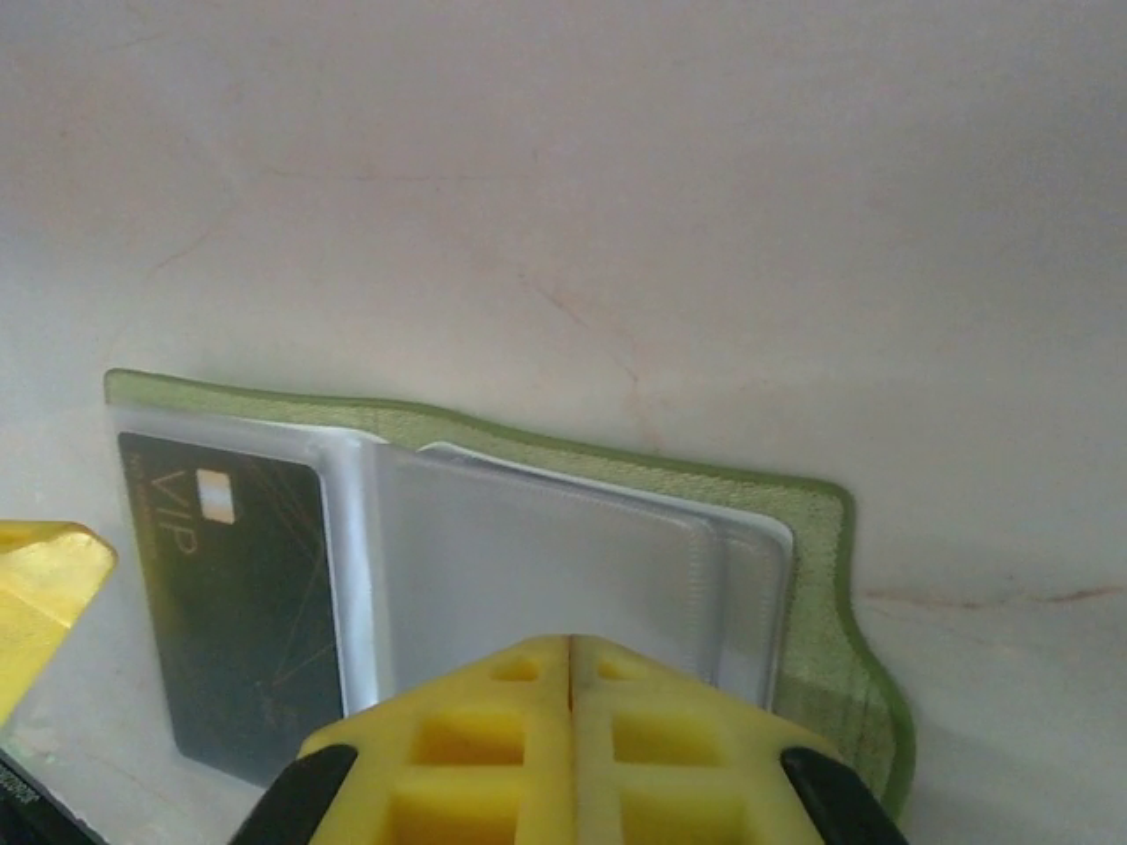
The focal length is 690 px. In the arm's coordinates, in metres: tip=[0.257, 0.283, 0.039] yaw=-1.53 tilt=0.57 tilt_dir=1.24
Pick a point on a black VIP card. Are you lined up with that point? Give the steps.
Black VIP card: at (229, 523)
Where the gripper would land: (634, 604)
Gap right in the picture: about -0.085 m
Gap up in the picture: about -0.001 m
Picture right, in the arm's axes = (cos(yaw), sin(yaw)) = (cos(-1.53), sin(-1.53)) = (0.041, -0.999)
Picture up, in the arm's axes = (-sin(yaw), cos(yaw)) = (0.999, 0.041)
Move = gap right * picture right + gap up * picture up = -0.085 * (0.041, -0.999) + (-0.001) * (0.999, 0.041) = (-0.004, 0.085) m
Goal = tip + move = (0.257, 0.283) + (-0.004, 0.085) = (0.253, 0.368) m
Distance to move = sqrt((-0.004)^2 + 0.085^2) = 0.085 m
Lined up (within 0.02 m)? 0.085 >= 0.02, so no
